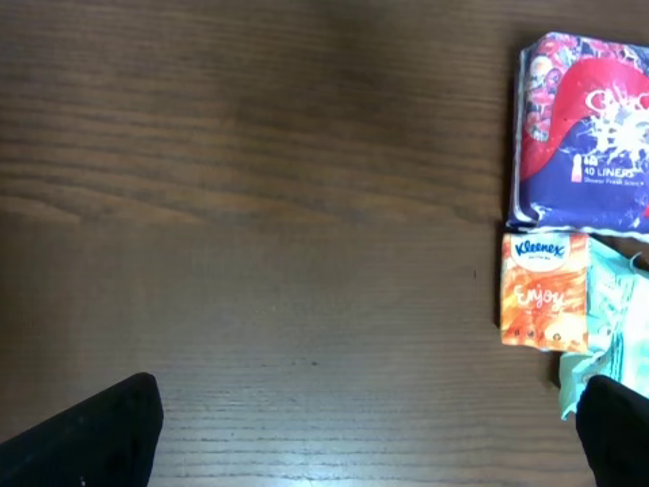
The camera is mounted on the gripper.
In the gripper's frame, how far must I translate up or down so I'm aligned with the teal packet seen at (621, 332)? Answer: The up/down offset of the teal packet seen at (621, 332) from the tool axis, in the gripper's frame, is 10.5 cm down.
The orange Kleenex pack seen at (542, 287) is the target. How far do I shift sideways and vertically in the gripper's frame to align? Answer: To center the orange Kleenex pack seen at (542, 287) on the tool axis, the gripper moves 11.2 cm right and 7.5 cm down.
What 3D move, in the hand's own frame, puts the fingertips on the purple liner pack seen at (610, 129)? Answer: 14.7 cm right, 1.9 cm up and 19.8 cm forward, gripper frame.
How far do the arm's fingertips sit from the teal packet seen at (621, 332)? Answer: roughly 25.5 cm
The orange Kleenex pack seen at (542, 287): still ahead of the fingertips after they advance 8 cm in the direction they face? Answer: Yes
